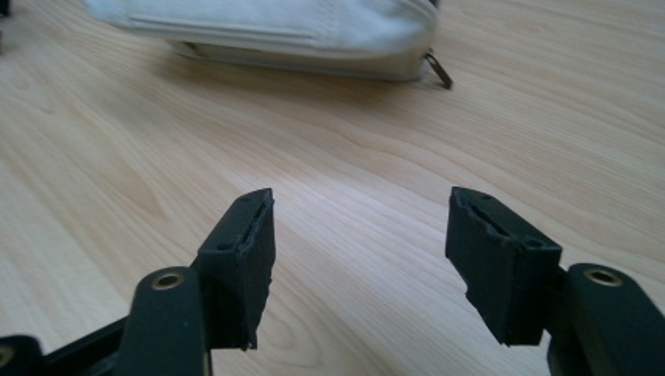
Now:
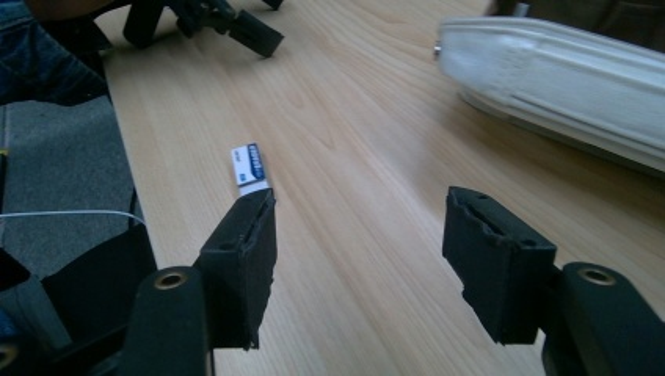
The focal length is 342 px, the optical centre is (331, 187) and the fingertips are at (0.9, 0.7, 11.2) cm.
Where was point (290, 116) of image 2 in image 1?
[13, 97]
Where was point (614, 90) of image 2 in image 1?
out of view
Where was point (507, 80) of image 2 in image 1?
[123, 7]
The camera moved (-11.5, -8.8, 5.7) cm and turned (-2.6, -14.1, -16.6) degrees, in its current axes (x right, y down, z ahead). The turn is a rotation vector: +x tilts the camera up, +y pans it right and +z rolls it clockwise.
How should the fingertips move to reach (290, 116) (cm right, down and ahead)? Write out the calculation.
Match in image 1: (13, 97)
Lens distortion: small
Corrected for the turn = (13, 97) rotated by (2.6, 14.1, 16.6) degrees = (171, 32)
Parallax in x = 171 − 290 = -119 px
Pixels from centre = 171 − 331 = -160 px
Depth = (focal length × move right − pixels from centre × move ahead) ÷ parallax = (342 × (-11.5) − (-160) × 5.7) ÷ (-119) = (-3933 − (-912)) ÷ (-119) = -3021 ÷ (-119) = 25.4 cm
Right of the camera = (x − centre x) × depth ÷ focal length = (290 − 331) × 25.4 ÷ 342 = -3.0 cm
Down from the camera = (y − centre y) × depth ÷ focal length = (116 − 187) × 25.4 ÷ 342 = -5.3 cm
Offset = (right, down, depth) − fingertips = (-3.0, -5.3, 25.4) − (0.9, 0.7, 11.2) = (-3.9, -6.0, 14.2) cm
Is that point where the fingertips would close? no
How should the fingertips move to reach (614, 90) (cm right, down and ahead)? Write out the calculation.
Match in image 1: out of view, so can't triangulate
Depth ≈ 13.2 cm
Right of the camera = (x − centre x) × depth ÷ focal length = (614 − 331) × 13.2 ÷ 342 = 10.9 cm
Down from the camera = (y − centre y) × depth ÷ focal length = (90 − 187) × 13.2 ÷ 342 = -3.7 cm
Offset = (right, down, depth) − fingertips = (10.9, -3.7, 13.2) − (0.9, 0.7, 11.2) = (10.0, -4.4, 2.0) cm
Is that point where the fingertips would close? no
